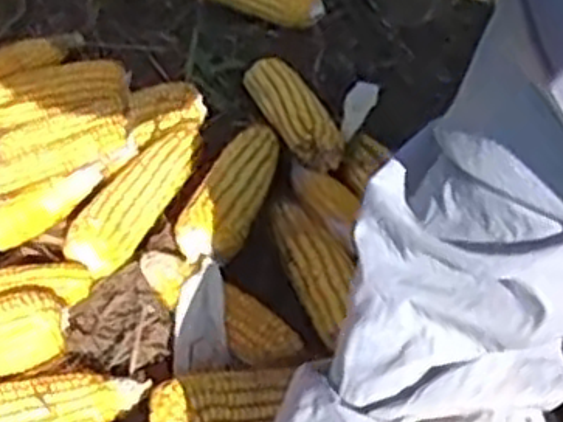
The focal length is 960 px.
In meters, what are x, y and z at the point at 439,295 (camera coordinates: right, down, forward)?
(0.055, 0.030, 0.361)

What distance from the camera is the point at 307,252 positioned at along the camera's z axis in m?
0.73

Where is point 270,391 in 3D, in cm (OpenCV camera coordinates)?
(-0.8, 11.6, 62.6)

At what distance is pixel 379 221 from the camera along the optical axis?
379 millimetres

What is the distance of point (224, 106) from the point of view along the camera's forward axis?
3.054ft

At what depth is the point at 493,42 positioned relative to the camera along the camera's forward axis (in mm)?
355

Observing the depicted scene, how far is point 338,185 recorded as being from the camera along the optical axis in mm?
805

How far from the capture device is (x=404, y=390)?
380 millimetres

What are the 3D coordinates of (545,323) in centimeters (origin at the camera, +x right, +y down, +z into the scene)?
(8.5, 3.7, 33.4)

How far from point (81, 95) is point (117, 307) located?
263mm

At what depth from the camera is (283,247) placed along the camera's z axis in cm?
73.3

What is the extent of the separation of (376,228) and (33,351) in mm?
346

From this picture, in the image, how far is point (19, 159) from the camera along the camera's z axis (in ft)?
2.80

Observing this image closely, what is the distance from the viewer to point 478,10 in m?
1.09
